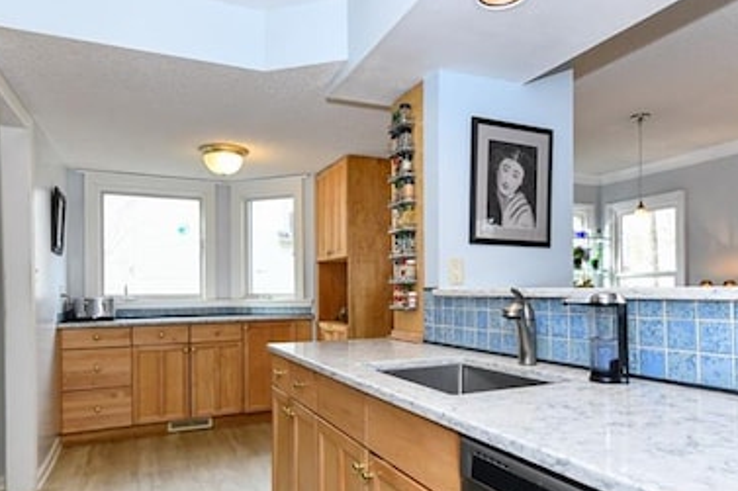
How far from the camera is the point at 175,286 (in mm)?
4857

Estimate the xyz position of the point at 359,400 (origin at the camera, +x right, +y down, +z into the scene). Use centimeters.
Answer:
(-3, 45, 151)

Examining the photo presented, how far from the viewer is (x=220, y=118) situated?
319 centimetres

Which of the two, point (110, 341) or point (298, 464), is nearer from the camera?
point (298, 464)

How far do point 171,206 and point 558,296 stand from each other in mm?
4080

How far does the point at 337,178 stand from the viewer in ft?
13.8

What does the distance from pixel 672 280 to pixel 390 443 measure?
473 centimetres

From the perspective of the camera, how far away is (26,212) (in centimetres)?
290

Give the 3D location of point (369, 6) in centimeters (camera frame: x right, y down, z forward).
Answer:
(0, -94, 215)

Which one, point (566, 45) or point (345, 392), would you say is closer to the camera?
point (345, 392)

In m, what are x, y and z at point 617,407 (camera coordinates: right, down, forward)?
(0.52, 0.34, 1.09)

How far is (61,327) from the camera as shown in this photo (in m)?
3.80

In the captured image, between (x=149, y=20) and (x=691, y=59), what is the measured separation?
2716mm

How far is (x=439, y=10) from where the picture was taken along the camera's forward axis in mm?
1825

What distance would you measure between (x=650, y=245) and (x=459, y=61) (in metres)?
3.99

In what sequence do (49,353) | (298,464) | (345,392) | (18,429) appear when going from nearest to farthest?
1. (345,392)
2. (298,464)
3. (18,429)
4. (49,353)

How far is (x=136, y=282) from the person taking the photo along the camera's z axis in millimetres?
4705

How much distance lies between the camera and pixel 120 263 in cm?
466

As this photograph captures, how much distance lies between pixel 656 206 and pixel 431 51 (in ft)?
13.4

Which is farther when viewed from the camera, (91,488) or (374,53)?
(91,488)

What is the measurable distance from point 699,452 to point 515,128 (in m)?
1.90

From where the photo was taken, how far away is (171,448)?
3.74 m

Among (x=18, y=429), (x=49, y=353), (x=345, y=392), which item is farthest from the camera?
(x=49, y=353)
